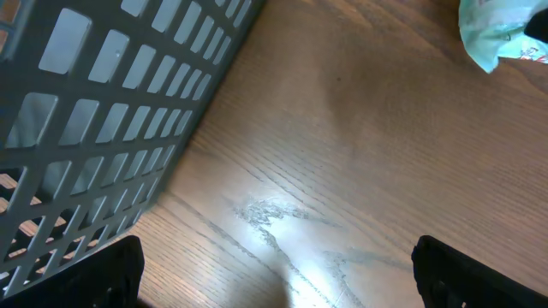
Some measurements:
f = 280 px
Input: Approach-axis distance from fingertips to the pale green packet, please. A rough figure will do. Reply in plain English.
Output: The forward offset of the pale green packet from the gripper's fingertips along the gripper's axis is 0.17 metres.
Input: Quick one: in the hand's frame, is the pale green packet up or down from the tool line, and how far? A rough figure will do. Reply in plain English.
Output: Seen from the wrist camera, the pale green packet sits off the gripper axis vertically, at 0.07 metres up.
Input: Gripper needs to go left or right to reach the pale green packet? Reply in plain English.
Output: The side of the gripper that the pale green packet is on is the right.
